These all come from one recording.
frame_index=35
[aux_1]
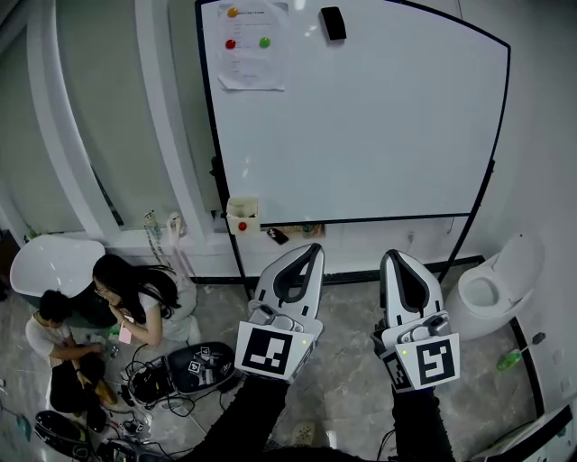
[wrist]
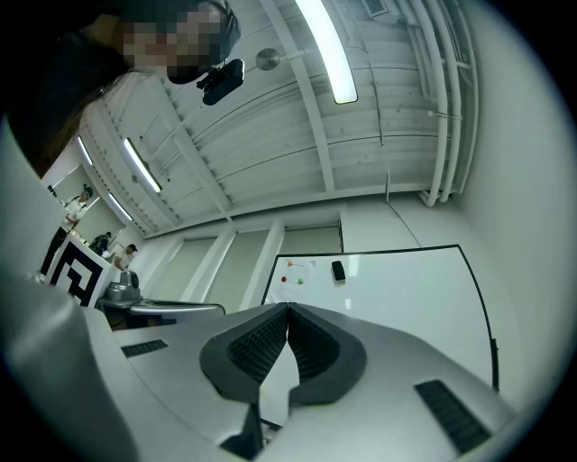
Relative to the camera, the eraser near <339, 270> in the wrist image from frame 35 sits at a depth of 0.7 metres.
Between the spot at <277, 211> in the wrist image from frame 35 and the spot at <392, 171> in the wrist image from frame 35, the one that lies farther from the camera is the spot at <277, 211> in the wrist image from frame 35.
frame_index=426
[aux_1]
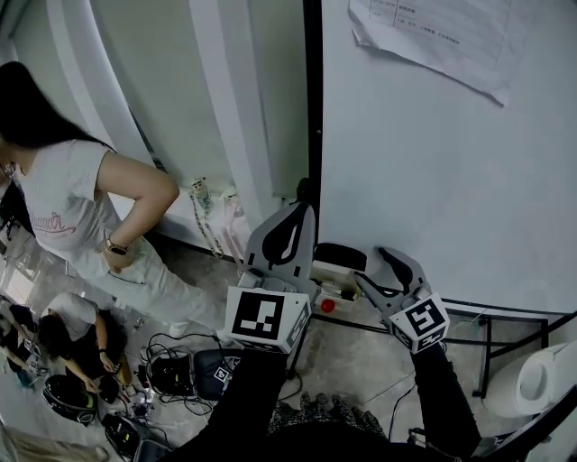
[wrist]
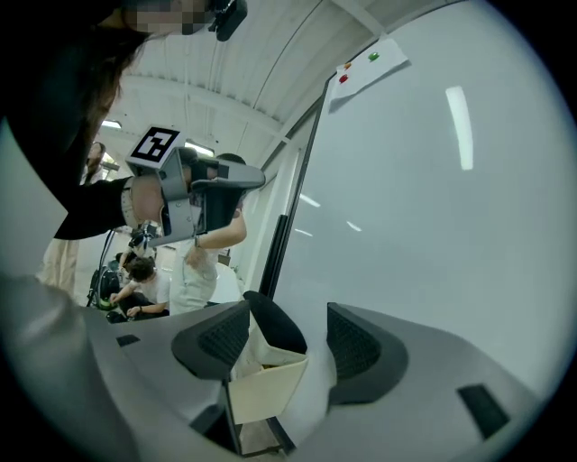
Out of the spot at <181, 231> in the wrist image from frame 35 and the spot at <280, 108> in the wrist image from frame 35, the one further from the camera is the spot at <181, 231> in the wrist image from frame 35.
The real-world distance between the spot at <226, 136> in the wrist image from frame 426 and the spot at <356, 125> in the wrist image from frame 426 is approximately 2.9 metres.
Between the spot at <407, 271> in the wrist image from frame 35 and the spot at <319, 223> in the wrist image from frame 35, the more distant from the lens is the spot at <319, 223> in the wrist image from frame 35.
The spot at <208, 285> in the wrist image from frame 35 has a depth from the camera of 1.7 metres.
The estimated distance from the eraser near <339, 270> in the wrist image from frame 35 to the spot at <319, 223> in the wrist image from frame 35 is 1.2 metres.
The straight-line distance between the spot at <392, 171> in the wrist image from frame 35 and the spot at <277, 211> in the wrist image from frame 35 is 1.6 metres.
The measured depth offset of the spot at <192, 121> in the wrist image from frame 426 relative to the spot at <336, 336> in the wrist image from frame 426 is 1.7 metres.
